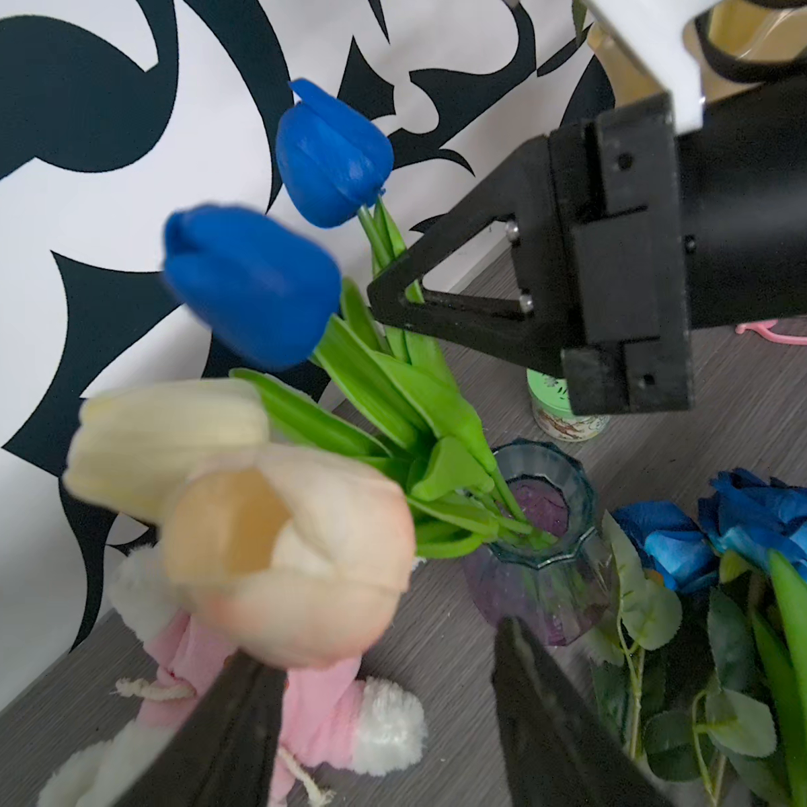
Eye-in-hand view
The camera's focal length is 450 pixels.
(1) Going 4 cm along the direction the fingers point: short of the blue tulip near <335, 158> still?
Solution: yes
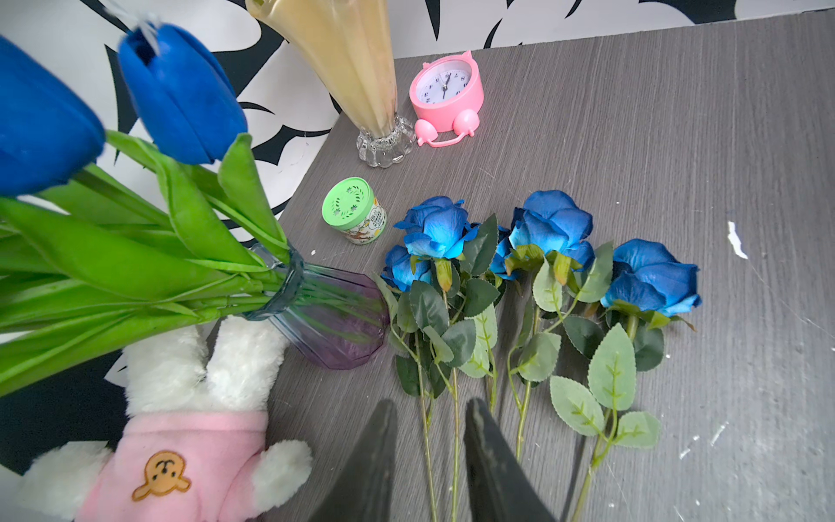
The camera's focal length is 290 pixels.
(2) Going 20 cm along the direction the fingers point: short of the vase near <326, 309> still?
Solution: no
